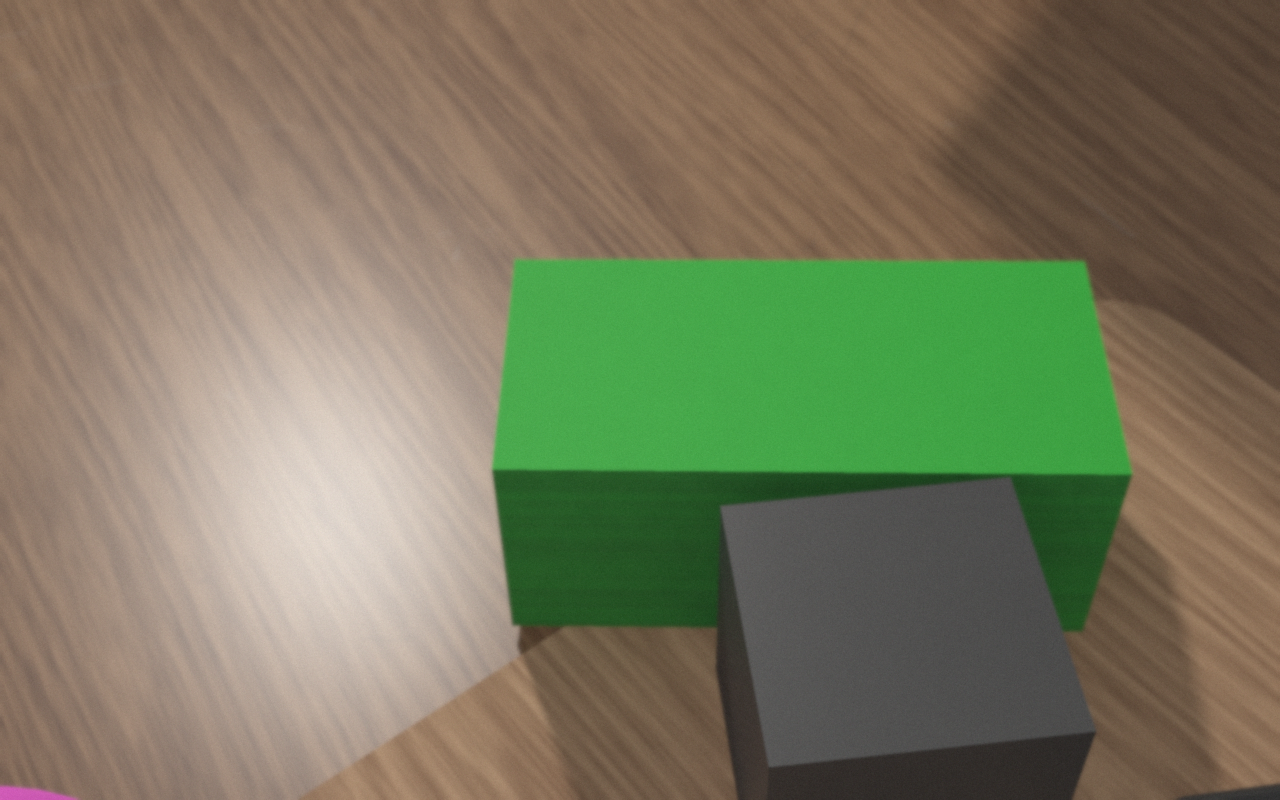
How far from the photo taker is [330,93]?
0.360 meters

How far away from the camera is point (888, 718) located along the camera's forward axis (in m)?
0.204

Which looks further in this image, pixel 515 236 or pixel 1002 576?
pixel 515 236

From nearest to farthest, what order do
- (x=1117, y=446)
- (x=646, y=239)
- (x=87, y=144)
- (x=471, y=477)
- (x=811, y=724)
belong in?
1. (x=811, y=724)
2. (x=1117, y=446)
3. (x=471, y=477)
4. (x=646, y=239)
5. (x=87, y=144)

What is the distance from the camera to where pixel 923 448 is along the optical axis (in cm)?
23.5

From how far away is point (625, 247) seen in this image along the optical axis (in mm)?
325

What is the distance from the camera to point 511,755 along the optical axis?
247 mm

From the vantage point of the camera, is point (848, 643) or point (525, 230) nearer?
point (848, 643)

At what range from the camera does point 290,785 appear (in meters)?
0.247

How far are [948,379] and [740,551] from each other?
0.045 meters

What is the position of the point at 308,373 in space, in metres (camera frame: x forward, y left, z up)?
(0.304, 0.061, 0.005)

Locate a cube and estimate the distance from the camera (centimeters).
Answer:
(894, 650), 21.0 centimeters

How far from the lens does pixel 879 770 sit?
0.203 m

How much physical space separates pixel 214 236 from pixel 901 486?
160mm

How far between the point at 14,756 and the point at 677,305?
0.122 m

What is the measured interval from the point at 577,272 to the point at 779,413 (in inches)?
1.67

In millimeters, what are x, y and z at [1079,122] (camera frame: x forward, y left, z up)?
(349, -92, 58)

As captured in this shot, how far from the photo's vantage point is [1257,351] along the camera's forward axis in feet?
0.995
